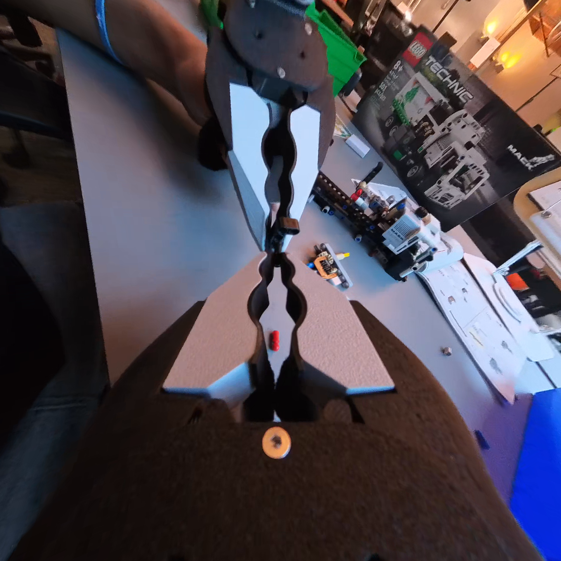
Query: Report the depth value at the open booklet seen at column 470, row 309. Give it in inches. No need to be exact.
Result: about 15 inches
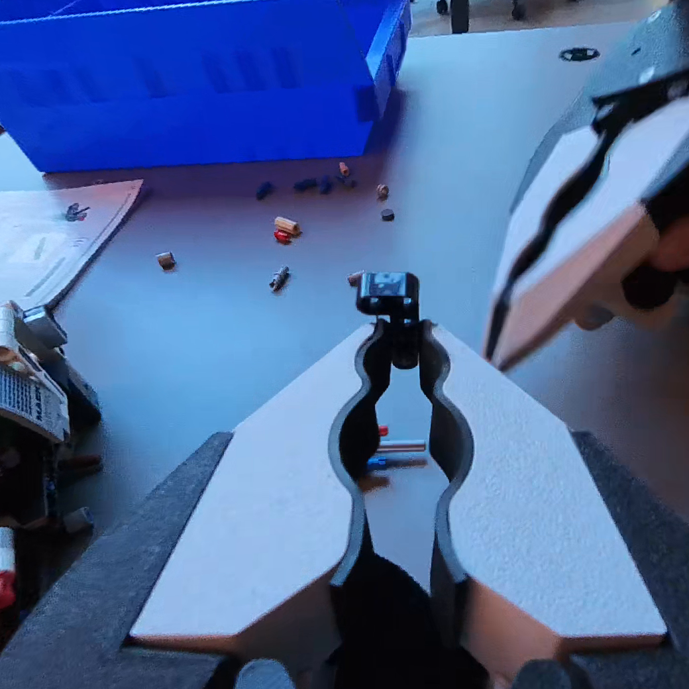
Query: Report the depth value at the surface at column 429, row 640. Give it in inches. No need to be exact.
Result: about 6 inches
